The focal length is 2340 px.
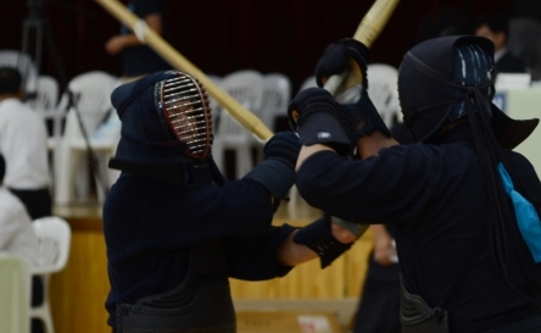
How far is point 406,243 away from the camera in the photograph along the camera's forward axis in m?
5.55

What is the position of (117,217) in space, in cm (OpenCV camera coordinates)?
(-39, 13, 595)

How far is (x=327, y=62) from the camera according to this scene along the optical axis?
5.92 meters

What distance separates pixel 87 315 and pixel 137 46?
189 cm

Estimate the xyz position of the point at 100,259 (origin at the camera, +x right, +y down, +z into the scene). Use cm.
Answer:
(-114, 62, 1567)

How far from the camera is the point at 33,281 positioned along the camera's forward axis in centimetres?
1553

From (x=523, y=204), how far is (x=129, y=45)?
36.0 ft

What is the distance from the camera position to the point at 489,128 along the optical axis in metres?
5.43

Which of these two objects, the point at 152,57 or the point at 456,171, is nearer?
the point at 456,171

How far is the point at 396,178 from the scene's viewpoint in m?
5.27

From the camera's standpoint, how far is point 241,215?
5837 millimetres

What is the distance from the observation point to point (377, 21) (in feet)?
21.5

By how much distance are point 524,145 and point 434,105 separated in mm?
7703

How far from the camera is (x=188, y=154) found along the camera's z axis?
588cm

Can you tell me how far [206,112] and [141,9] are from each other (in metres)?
9.96

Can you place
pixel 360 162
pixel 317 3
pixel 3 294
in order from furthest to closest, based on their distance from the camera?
pixel 317 3 > pixel 3 294 > pixel 360 162

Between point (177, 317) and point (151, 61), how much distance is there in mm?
10279

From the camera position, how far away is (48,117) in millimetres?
20977

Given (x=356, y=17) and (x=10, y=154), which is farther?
(x=356, y=17)

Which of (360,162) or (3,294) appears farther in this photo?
(3,294)

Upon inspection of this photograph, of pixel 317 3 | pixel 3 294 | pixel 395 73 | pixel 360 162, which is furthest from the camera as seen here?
pixel 317 3

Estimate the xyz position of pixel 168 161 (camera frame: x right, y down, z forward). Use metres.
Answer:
(-0.25, -0.01, 5.86)

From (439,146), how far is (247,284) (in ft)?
31.4
